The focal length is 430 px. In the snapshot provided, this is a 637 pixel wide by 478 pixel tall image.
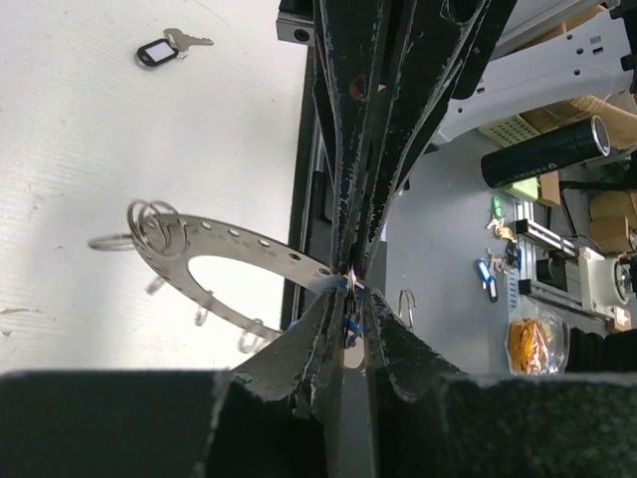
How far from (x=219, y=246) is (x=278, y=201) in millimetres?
337

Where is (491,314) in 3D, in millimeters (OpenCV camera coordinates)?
(305, 133, 736)

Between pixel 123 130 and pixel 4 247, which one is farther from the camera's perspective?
pixel 123 130

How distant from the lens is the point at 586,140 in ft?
2.19

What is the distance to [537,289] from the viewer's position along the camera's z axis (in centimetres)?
82.0

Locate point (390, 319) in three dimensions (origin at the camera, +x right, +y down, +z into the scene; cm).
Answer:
(1.8, 2.0, 10.7)

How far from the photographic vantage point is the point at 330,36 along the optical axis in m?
0.11

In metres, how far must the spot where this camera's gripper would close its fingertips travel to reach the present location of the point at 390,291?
0.46

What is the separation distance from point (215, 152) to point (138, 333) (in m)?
0.20

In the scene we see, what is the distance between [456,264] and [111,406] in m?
0.71

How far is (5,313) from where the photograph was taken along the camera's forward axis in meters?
0.34

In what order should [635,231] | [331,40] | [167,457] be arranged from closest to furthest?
[167,457] < [331,40] < [635,231]

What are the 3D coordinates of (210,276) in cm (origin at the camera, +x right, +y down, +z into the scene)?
(-10.6, 3.7, 44.0)

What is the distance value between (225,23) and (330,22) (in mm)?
456

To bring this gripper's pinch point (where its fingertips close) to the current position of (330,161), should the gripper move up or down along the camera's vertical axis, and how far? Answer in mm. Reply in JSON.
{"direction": "up", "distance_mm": 47}

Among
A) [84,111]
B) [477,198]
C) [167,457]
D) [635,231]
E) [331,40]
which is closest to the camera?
[167,457]

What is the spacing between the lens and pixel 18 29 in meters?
0.38

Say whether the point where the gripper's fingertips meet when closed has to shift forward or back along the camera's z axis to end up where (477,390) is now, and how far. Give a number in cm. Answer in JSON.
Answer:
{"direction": "back", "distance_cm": 11.7}

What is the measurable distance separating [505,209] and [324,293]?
0.80 meters

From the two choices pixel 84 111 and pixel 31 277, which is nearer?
pixel 31 277

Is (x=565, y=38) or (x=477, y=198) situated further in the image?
(x=477, y=198)

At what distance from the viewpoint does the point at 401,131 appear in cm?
11.6

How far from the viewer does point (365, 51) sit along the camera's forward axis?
0.11 m

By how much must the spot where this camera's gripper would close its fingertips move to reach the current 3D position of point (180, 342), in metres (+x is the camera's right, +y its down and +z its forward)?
(-0.138, 0.075, 0.260)

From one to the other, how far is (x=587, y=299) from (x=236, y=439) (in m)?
1.10

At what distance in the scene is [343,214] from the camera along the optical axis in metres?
0.13

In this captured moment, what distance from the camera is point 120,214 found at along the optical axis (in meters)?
0.40
